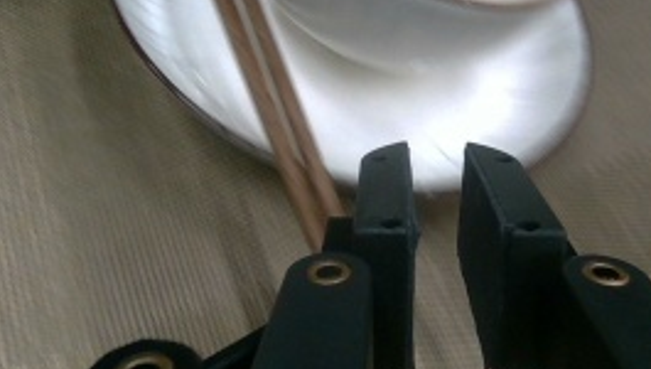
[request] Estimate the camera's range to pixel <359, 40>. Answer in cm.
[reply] 15.7 cm
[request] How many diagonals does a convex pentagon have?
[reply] A convex pentagon has five diagonals.
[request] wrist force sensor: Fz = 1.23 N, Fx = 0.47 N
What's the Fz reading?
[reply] 1.23 N
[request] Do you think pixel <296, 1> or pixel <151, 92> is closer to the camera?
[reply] Pixel <296, 1>
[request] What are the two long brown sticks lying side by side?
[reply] They look like a pair of wooden chopsticks.
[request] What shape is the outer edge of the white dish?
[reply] The visible edge is curved, like a circle or oval.
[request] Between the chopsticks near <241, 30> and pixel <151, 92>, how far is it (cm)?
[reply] 3.8 cm
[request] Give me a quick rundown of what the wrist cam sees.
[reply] A shiny white dish sits on a beige-brown woven-looking surface, with a pair of brown chopsticks resting across its edge. The black gripper jaws are open in the foreground. The image is a bit blurry.
